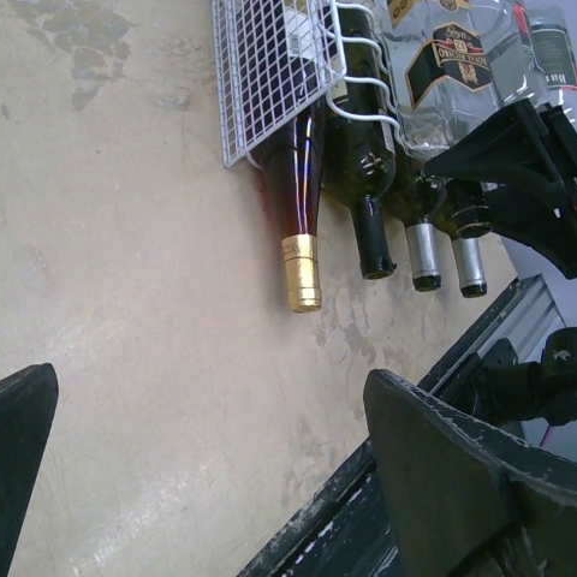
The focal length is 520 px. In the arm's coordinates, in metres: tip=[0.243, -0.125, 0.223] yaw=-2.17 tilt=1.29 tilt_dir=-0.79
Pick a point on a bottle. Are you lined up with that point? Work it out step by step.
Bottle: pixel (357, 138)
Going straight down, the gripper lands at: (18, 442)
Error right in the image ≈ 0.244 m
Error up in the image ≈ 0.289 m
Image right, in the arm's axes = (cos(yaw), sin(yaw)) = (cos(-2.17), sin(-2.17)) = (-0.564, -0.826)
Image up, in the arm's axes = (-sin(yaw), cos(yaw)) = (0.826, -0.564)
Move = error right × image right + error up × image up = 0.244 × (-0.564, -0.826) + 0.289 × (0.826, -0.564) = (0.101, -0.365) m
New position = tip + move = (0.243, -0.125) + (0.101, -0.365) = (0.344, -0.490) m
Length of the move = √(0.101² + (-0.365)²) = 0.379 m
Lined up (within 0.02 m)? 0.379 ≥ 0.02, so no
